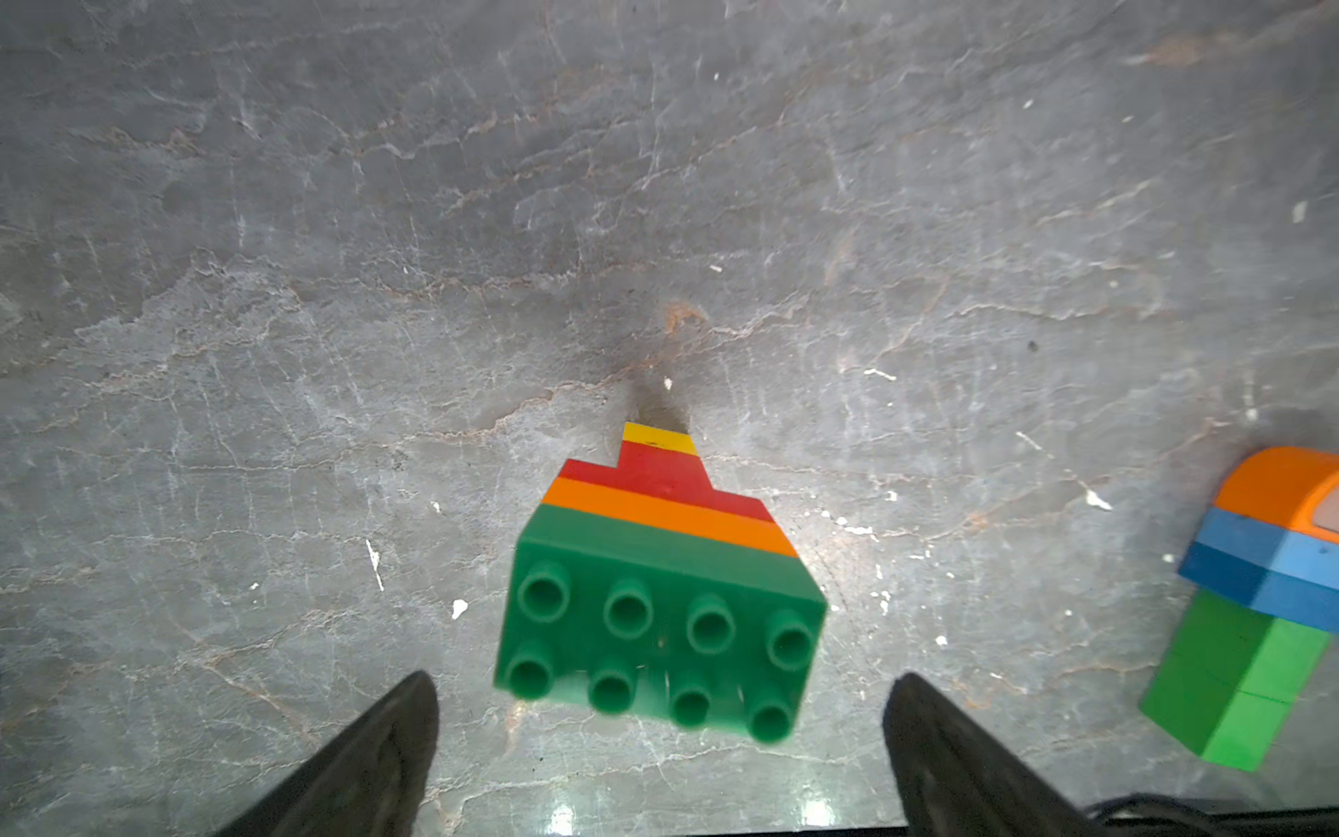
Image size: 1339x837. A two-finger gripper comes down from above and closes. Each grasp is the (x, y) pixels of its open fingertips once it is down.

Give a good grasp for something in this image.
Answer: [[478, 589], [835, 564]]

